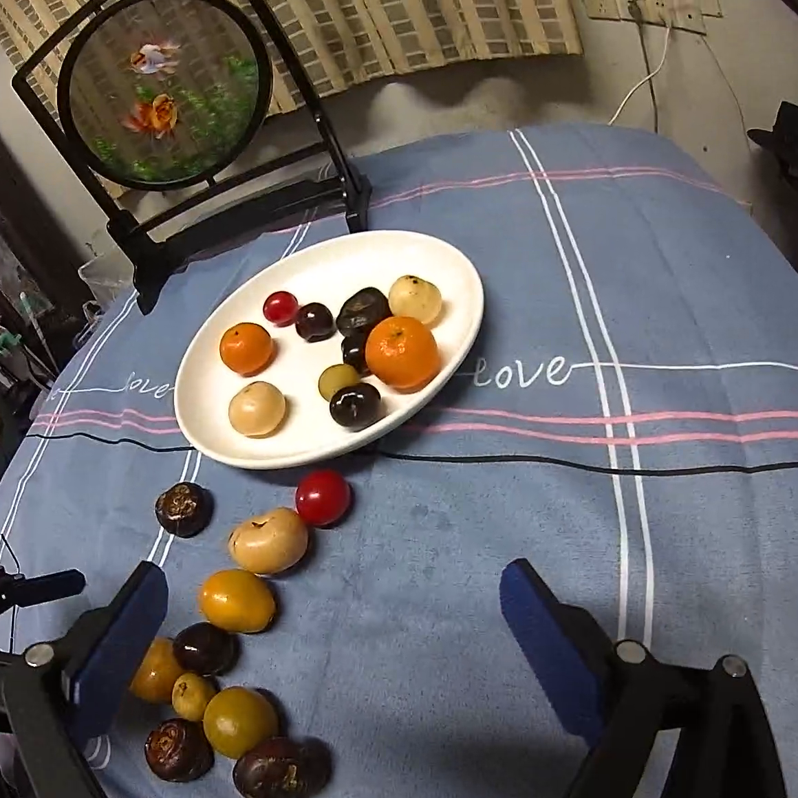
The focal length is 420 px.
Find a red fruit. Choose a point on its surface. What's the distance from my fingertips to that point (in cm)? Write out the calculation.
Where the fingertips would meet: pixel (340, 563), depth: about 12.9 cm
Red fruit: pixel (325, 496), depth: about 23.6 cm
Ahead = object depth - fingertip depth = 23.6 - 12.9 = 10.7 cm
Right of the fingertips: about -0.8 cm
Down from the fingertips: about -0.9 cm
Total distance = sqrt(ahead^2 + right^2 + down^2) = sqrt(10.7^2 + (-0.8)^2 + (-0.9)^2) = 10.8 cm
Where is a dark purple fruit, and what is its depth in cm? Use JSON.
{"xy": [179, 754], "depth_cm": 17.4}
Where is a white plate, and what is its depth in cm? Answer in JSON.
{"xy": [325, 272], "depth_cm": 38.2}
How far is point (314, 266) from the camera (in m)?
0.386
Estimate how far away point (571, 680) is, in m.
0.068
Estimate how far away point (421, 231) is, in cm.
38.4
